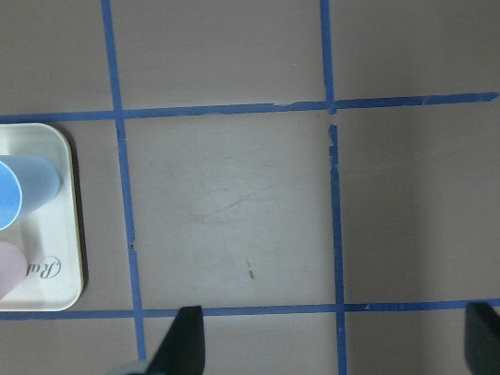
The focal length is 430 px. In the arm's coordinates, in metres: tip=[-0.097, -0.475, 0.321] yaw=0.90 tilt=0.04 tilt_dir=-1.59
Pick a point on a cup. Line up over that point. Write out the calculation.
Cup: pixel (30, 176)
Spot straight below the gripper: (317, 173)
Error right in the image ~ -0.286 m
Error up in the image ~ 0.010 m
Image right, in the arm's axes = (cos(yaw), sin(yaw)) = (cos(0.90), sin(0.90)) = (0.622, 0.783)
Image up, in the arm's axes = (-sin(yaw), cos(yaw)) = (-0.783, 0.622)
Move = error right * image right + error up * image up = -0.286 * (0.622, 0.783) + 0.010 * (-0.783, 0.622) = (-0.186, -0.218) m
Goal = tip + move = (-0.097, -0.475) + (-0.186, -0.218) = (-0.283, -0.693) m
Distance to move = sqrt((-0.186)**2 + (-0.218)**2) = 0.287 m
Lined up before moving (within 0.02 m)? 0.287 >= 0.02, so no
